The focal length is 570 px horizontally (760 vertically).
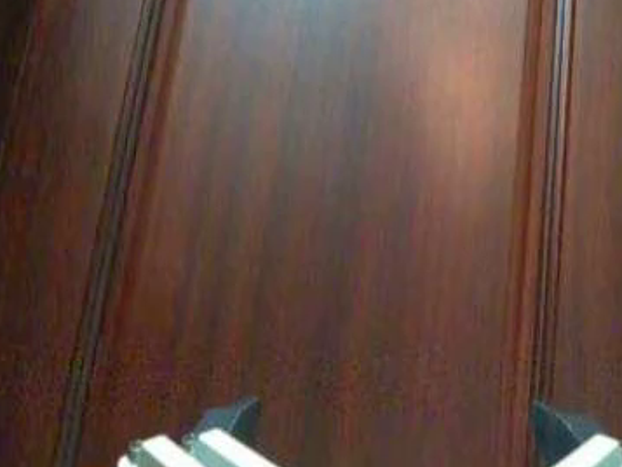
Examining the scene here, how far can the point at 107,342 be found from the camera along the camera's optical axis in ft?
1.873

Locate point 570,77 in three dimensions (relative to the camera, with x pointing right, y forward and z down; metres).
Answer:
(0.267, 0.555, -0.120)

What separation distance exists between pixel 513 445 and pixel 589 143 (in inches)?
9.26

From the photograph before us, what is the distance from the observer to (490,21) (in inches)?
22.79

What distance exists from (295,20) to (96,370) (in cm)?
33.0

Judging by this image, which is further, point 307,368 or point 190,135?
point 190,135

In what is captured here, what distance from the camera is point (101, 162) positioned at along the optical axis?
60.1 centimetres

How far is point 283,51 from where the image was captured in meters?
0.602

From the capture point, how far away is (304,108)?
588mm

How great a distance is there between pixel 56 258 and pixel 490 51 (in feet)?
1.525

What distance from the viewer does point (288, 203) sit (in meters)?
0.574

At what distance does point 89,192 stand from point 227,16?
19.6 centimetres

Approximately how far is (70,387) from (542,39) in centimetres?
53.7

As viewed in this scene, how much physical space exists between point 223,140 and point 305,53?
10.9 centimetres

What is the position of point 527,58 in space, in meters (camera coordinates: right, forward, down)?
(0.225, 0.566, -0.136)

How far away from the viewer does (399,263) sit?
1.801 ft

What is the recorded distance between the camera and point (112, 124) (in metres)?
0.608

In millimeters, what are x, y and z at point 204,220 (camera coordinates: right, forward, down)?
(-103, 581, -10)

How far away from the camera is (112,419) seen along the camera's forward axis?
559mm

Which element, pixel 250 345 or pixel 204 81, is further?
pixel 204 81

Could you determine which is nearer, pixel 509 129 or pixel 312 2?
pixel 509 129
